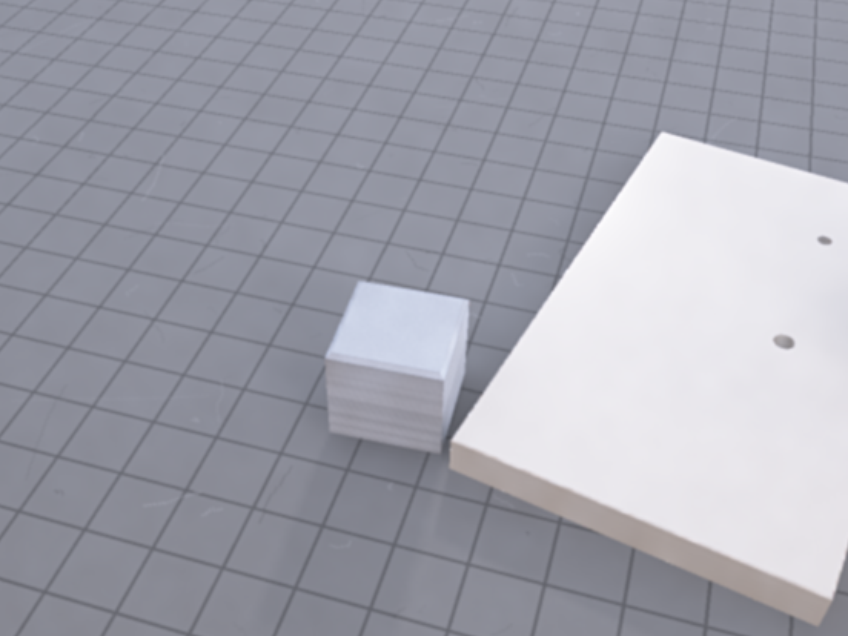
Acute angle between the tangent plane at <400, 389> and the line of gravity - 0°
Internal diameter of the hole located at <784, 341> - 7mm
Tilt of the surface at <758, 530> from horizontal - 0°
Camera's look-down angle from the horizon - 43°
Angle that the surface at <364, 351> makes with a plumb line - 88°
